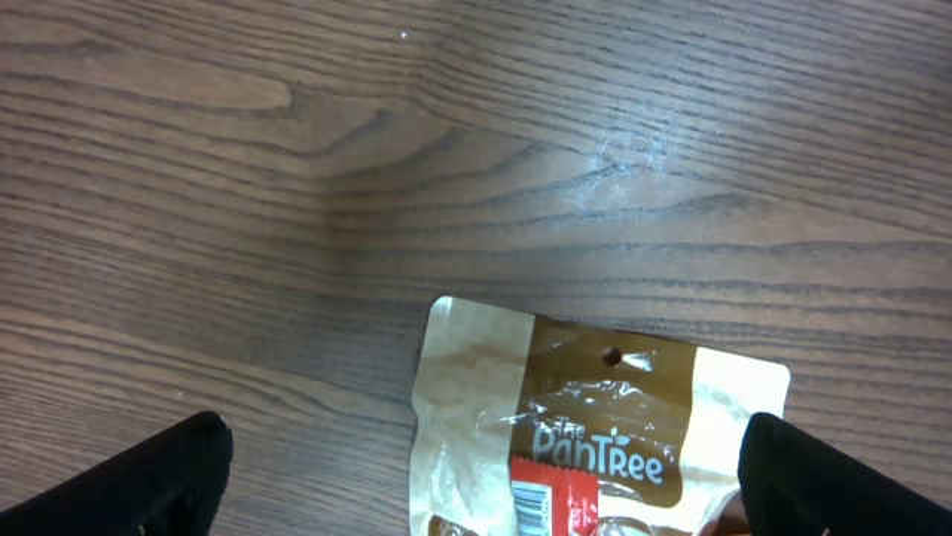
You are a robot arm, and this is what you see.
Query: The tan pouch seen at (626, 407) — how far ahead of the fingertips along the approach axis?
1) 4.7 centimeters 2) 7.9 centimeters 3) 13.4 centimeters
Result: 2
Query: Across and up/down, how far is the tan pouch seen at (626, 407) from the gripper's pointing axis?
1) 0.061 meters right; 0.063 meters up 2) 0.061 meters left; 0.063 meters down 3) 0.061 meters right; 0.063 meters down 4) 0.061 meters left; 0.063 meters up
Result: 3
